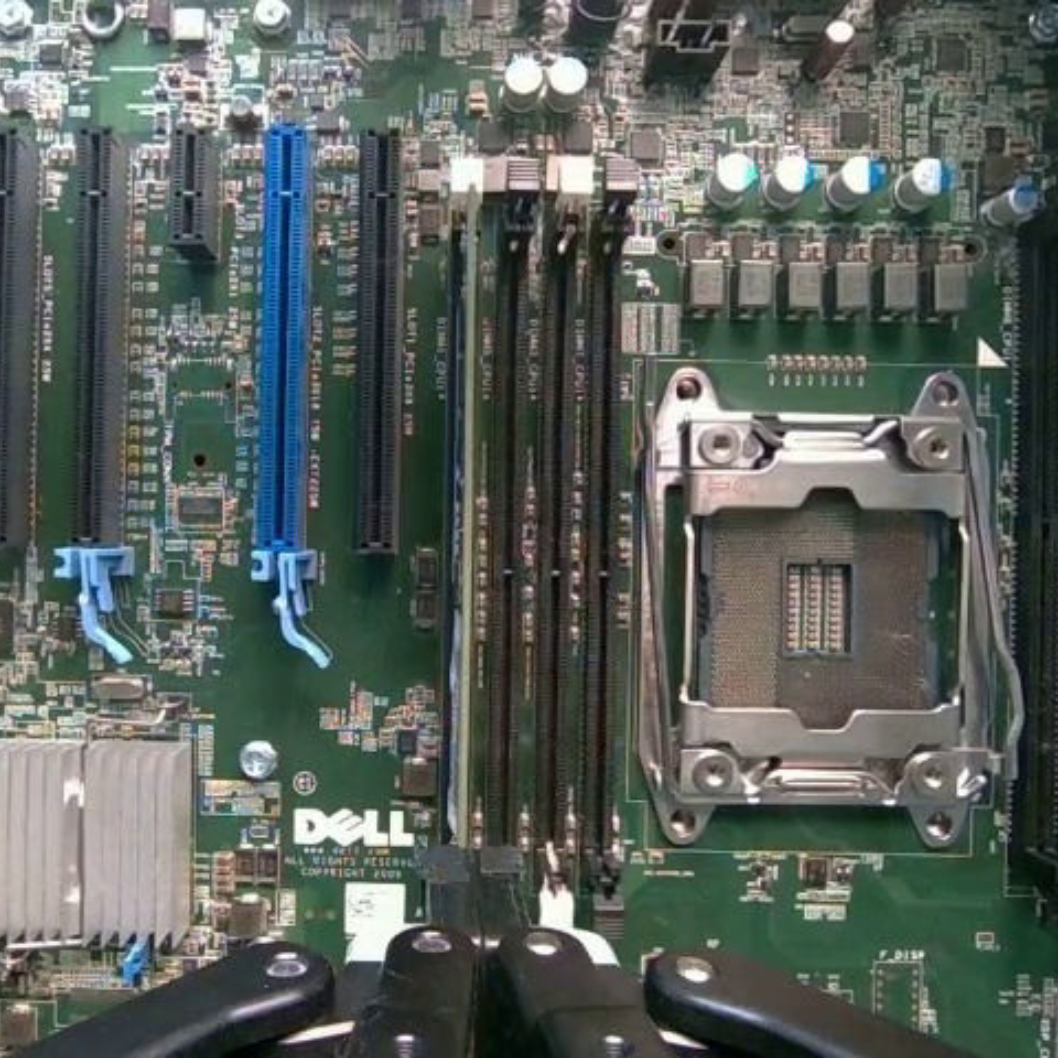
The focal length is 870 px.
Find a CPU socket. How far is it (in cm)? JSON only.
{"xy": [823, 644], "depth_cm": 18.8}
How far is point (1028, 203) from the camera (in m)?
0.183
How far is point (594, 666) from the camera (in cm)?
18.8
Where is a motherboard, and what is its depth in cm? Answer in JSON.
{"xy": [353, 439], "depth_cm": 19.2}
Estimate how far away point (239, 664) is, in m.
0.192
